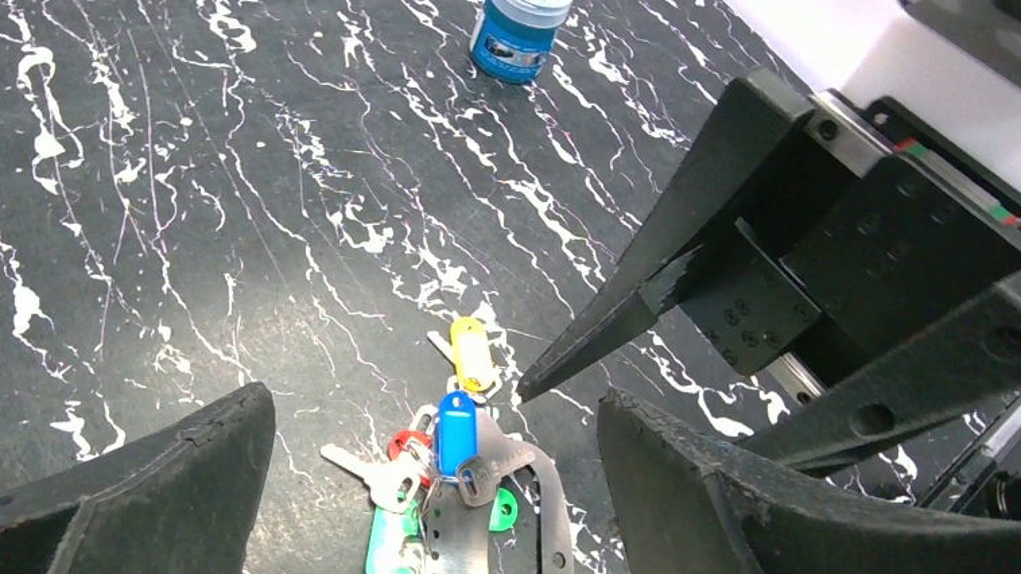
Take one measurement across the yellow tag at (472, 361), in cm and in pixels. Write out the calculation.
True span ≈ 4.9 cm
Edges: (462, 317), (480, 393)
Apparent span = √((480 - 462)² + (393 - 317)²) = 78 px
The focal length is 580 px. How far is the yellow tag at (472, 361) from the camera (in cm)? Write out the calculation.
Depth = focal length · true span / apparent span = 580 · 4.9 / 78 = 36.4 cm
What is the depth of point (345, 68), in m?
0.438
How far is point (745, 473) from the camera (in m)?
0.088
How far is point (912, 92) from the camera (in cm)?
14.7
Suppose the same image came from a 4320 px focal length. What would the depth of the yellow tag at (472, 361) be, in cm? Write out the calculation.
Depth = focal length · true span / apparent span = 4320 · 4.9 / 78 = 271.4 cm
